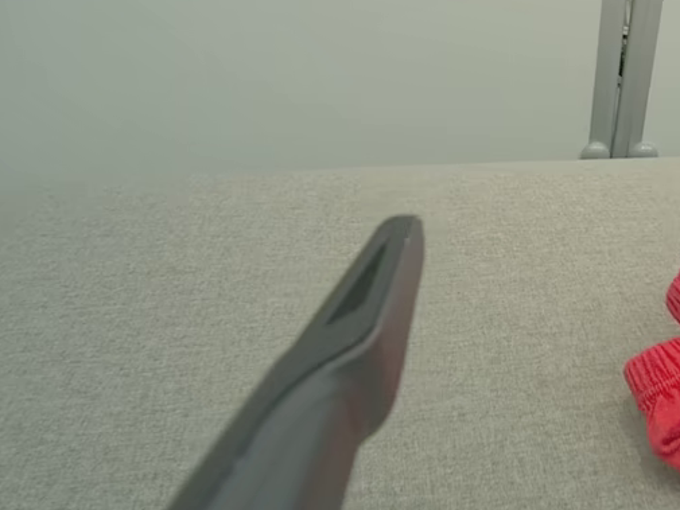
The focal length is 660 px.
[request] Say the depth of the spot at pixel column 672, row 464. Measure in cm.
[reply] 22.1 cm.
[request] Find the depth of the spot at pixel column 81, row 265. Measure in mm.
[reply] 407 mm.
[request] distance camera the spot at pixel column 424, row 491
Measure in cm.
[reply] 24.7 cm.
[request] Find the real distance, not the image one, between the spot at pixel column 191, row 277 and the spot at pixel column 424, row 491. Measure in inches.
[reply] 7.3 in.
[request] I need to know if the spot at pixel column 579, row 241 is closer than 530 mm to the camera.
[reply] Yes.
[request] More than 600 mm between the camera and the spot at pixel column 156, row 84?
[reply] Yes.
